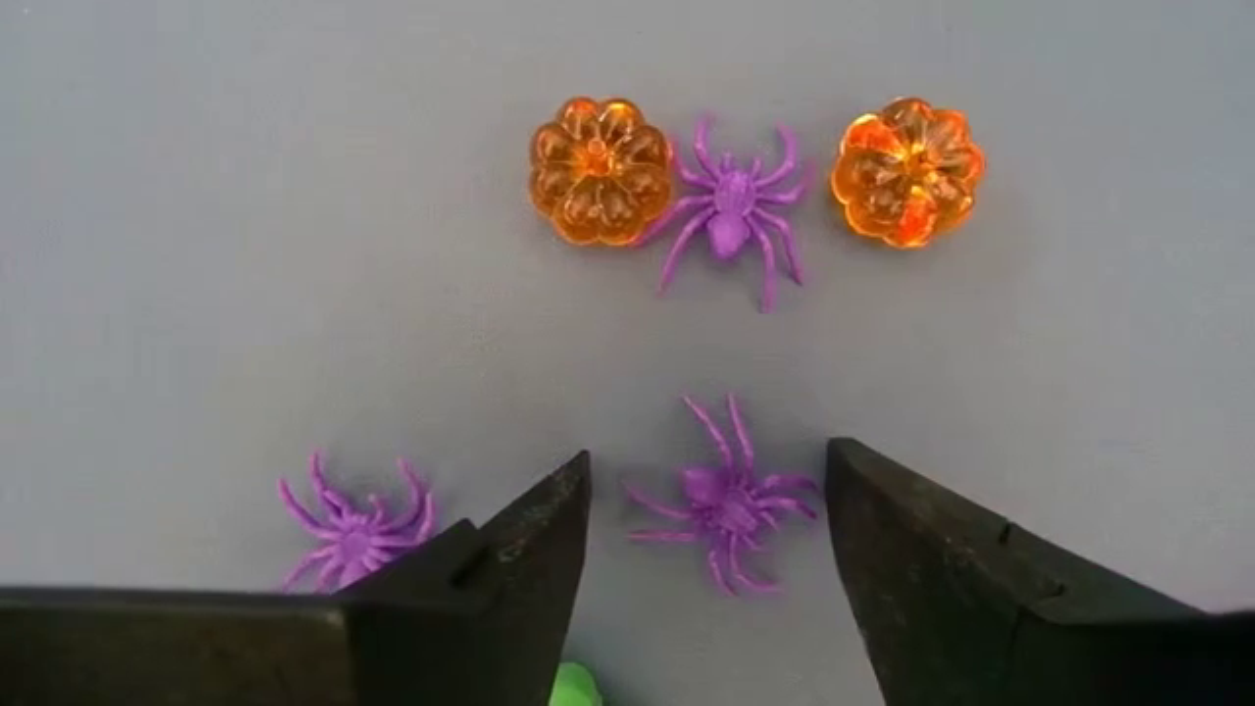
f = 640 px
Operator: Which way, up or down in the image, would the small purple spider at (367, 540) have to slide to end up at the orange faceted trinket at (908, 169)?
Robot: up
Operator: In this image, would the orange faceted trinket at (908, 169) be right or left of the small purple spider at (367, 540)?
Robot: right
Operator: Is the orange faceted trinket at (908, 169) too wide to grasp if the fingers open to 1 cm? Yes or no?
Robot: Yes
